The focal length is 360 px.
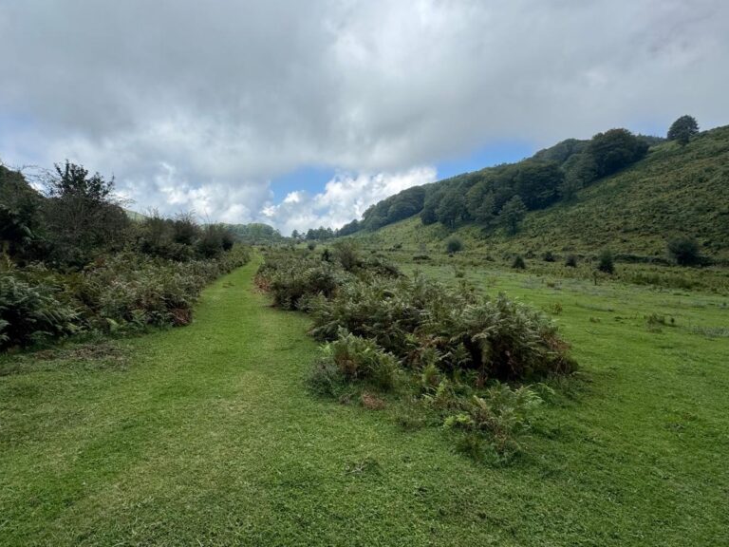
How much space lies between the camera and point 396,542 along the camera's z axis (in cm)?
323

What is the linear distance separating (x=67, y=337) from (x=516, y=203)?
85435mm

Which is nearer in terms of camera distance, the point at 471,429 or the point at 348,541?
the point at 348,541

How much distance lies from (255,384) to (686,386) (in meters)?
8.28

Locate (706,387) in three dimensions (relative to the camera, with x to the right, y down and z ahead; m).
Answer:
(6.42, 2.19, 7.78)

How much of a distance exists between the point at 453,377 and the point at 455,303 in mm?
2972

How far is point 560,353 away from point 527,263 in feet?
134

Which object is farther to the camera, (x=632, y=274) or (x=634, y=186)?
(x=634, y=186)

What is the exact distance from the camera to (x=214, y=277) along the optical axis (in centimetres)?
2106

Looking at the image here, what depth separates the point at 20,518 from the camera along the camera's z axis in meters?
2.79

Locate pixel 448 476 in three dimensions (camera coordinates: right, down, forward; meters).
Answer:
(0.91, 2.31, 4.23)

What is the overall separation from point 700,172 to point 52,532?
270 feet

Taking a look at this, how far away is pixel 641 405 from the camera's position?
679 centimetres

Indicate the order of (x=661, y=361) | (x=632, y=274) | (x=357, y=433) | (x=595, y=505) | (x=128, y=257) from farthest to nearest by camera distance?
(x=632, y=274) → (x=128, y=257) → (x=661, y=361) → (x=357, y=433) → (x=595, y=505)

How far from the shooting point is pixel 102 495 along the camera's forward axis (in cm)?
319

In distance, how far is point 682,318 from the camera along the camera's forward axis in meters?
15.4

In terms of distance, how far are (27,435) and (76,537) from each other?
83.7 inches

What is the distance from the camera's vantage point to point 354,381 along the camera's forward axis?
6675 mm

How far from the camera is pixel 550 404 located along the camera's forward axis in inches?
260

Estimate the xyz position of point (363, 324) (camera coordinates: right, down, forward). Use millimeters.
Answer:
(-127, 1339, 9452)

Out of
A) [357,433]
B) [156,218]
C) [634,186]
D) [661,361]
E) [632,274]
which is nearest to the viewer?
[357,433]

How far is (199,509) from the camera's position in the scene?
3.20 meters

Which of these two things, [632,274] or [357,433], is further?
[632,274]
